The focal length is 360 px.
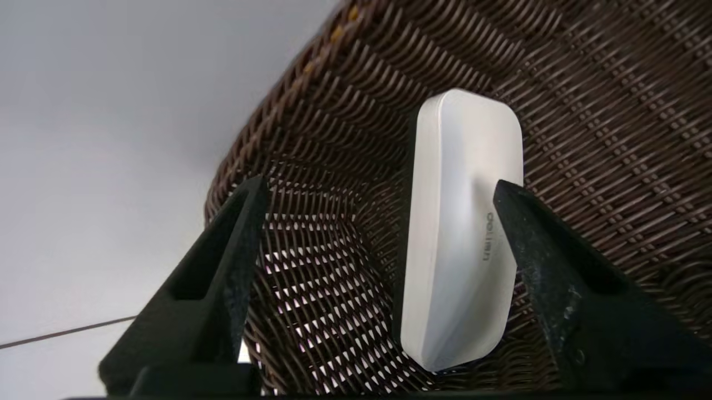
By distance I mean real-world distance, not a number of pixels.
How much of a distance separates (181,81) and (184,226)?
0.13 metres

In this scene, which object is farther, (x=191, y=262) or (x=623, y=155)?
(x=623, y=155)

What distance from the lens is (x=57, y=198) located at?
7.23 inches

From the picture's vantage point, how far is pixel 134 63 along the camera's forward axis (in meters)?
0.14

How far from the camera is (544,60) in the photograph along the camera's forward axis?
0.635 feet

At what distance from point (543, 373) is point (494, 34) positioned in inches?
6.53

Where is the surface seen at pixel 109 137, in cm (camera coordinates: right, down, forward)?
(-11.2, -3.0, 16.2)

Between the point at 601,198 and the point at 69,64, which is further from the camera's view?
the point at 601,198

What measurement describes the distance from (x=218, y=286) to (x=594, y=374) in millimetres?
80

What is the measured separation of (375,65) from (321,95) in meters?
0.03

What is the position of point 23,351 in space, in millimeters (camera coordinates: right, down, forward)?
(-282, 127, 303)

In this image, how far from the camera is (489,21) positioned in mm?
171

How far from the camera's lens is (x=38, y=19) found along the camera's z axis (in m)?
0.11

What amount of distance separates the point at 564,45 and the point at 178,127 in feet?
0.67

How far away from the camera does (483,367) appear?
0.19m

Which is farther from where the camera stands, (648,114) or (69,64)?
(648,114)

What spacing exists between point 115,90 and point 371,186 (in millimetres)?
161

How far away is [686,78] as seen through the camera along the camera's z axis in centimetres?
15.9

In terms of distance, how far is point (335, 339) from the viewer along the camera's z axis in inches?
8.07

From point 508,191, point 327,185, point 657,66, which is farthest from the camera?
point 327,185

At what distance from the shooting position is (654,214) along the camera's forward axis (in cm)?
16.4

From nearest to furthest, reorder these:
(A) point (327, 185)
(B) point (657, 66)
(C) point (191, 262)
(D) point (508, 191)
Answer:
1. (C) point (191, 262)
2. (D) point (508, 191)
3. (B) point (657, 66)
4. (A) point (327, 185)

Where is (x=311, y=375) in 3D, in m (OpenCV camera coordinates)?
(-0.023, 0.091, 0.187)
